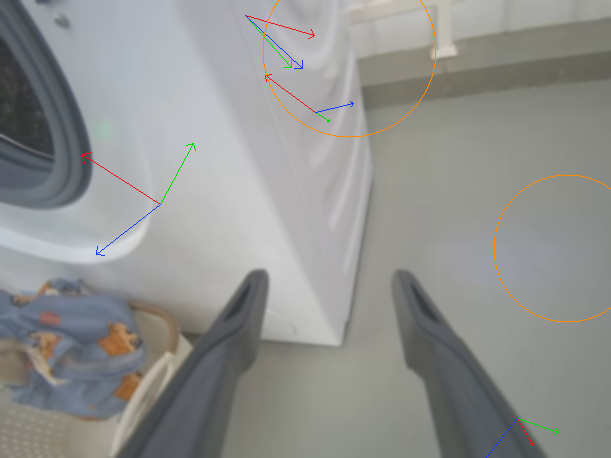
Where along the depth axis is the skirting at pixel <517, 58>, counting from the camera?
roughly 70.7 centimetres
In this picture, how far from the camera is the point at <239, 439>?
roughly 39.0 centimetres
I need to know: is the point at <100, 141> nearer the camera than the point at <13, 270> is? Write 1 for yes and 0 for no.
1
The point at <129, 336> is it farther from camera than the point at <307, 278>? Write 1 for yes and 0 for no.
1
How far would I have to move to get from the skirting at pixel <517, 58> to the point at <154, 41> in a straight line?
roughly 85.2 centimetres
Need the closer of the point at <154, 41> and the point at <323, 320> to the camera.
the point at <154, 41>
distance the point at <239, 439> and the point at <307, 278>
roughly 24.4 centimetres
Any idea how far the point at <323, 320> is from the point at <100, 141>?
roughly 28.6 centimetres
